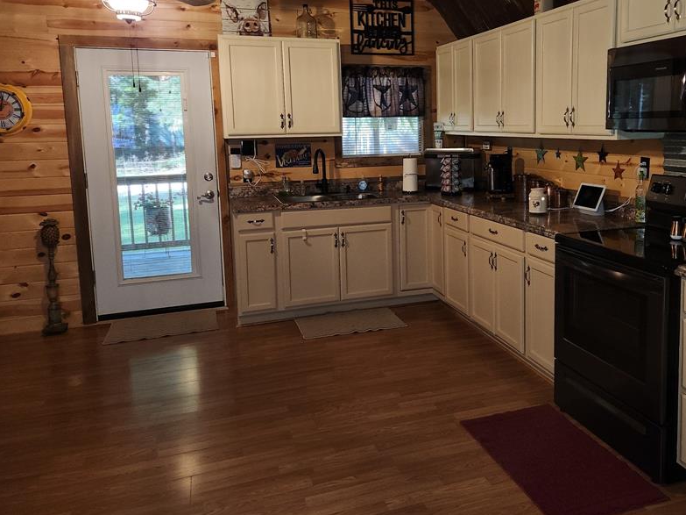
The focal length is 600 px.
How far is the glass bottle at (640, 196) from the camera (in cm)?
335.2
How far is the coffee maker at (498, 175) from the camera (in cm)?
455.5
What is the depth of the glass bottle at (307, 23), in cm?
478.5
